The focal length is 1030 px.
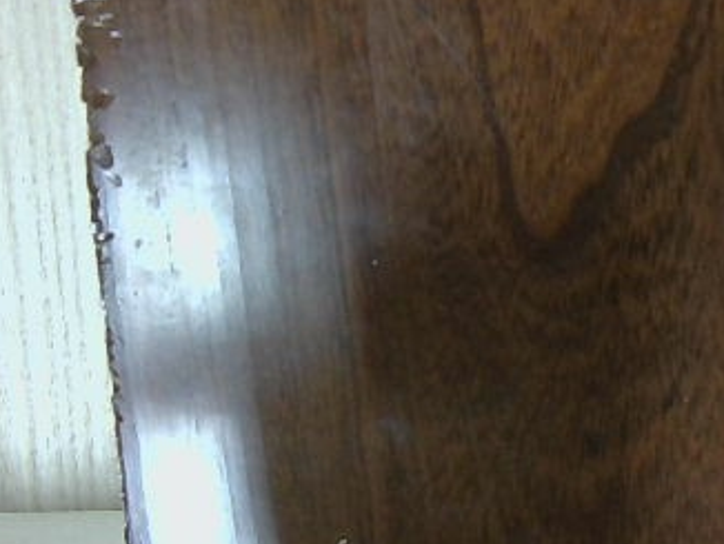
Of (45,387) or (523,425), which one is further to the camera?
(45,387)

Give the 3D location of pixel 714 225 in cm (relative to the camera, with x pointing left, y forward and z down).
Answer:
(-7.7, 22.0, -1.0)

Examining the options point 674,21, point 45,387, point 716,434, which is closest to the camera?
point 674,21

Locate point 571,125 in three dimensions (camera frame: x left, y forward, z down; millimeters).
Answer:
(-45, 217, -31)

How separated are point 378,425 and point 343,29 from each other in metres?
0.088

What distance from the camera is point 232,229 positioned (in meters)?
0.226

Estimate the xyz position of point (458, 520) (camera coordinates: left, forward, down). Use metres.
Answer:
(-0.023, 0.240, 0.058)

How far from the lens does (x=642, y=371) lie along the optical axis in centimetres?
23.0

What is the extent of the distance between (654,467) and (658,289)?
0.140 ft

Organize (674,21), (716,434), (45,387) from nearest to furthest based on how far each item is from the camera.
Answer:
(674,21) → (716,434) → (45,387)

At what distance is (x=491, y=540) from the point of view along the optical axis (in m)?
0.240

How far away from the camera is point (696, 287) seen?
224 millimetres

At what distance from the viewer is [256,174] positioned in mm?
223

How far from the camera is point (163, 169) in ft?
0.734

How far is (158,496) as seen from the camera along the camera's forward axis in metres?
0.240

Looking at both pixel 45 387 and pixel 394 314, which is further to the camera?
pixel 45 387

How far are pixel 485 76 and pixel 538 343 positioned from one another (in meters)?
0.061

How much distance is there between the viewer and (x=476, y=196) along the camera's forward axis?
8.74 inches

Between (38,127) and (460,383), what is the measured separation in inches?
6.24

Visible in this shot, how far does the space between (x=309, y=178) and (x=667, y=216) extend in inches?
3.09

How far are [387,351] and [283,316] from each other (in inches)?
0.97

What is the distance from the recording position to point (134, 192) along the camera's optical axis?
0.225 metres
